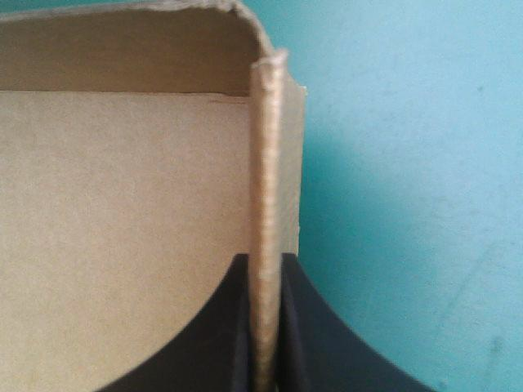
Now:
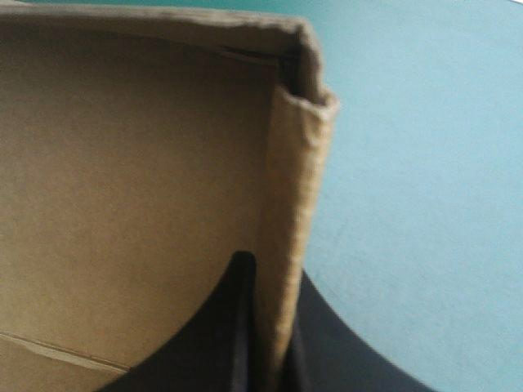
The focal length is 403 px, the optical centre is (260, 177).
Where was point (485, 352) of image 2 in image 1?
[421, 312]
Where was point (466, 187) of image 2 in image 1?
[376, 89]
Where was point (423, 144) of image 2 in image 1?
[310, 40]
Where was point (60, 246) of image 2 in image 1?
out of view
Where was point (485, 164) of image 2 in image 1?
[404, 46]
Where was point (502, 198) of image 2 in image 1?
[433, 93]
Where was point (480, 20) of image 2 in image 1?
out of view
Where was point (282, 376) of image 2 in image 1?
on the gripper
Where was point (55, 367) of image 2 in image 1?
out of view
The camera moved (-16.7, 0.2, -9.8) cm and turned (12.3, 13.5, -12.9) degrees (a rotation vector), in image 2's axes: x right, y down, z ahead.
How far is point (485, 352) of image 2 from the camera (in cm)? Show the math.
Match in image 1: (421, 312)
Lens distortion: small
Without the rotation = (421, 312) rotated by (-12.3, -13.5, 12.9) degrees = (285, 431)
Parallax in x = 285 - 485 = -200 px
Pixels from centre = 285 - 260 = 25 px
Depth = (focal length × move right - pixels from centre × move ahead) / parallax = (403 × (-16.7) - 25 × (-9.8)) / (-200) = (-6730.1 - (-245)) / (-200) = -6485.1 / (-200) = 32.4 cm
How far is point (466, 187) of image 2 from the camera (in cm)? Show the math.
Match in image 1: (376, 89)
Lens distortion: small
Without the rotation = (376, 89) rotated by (-12.3, -13.5, 12.9) degrees = (283, 194)
Parallax in x = 283 - 466 = -183 px
Pixels from centre = 283 - 260 = 23 px
Depth = (focal length × move right - pixels from centre × move ahead) / parallax = (403 × (-16.7) - 23 × (-9.8)) / (-183) = (-6730.1 - (-225.4)) / (-183) = -6504.7 / (-183) = 35.5 cm
